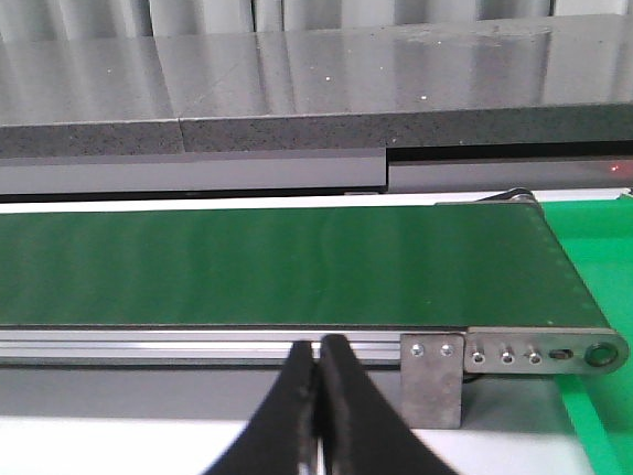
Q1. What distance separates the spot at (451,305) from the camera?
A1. Estimated at 0.304 metres.

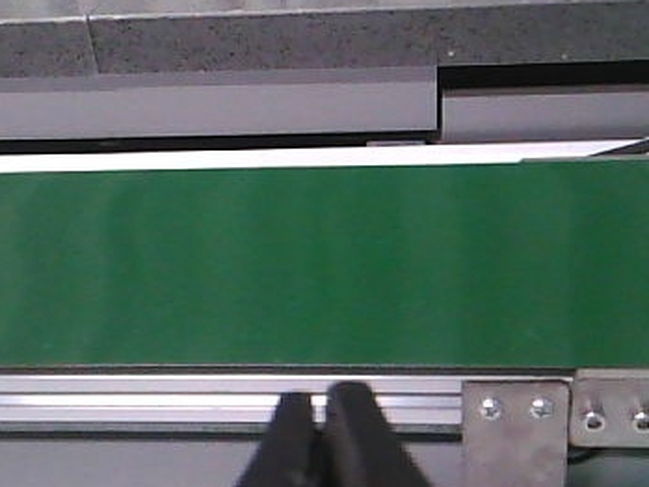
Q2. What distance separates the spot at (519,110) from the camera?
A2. Estimated at 0.588 metres.

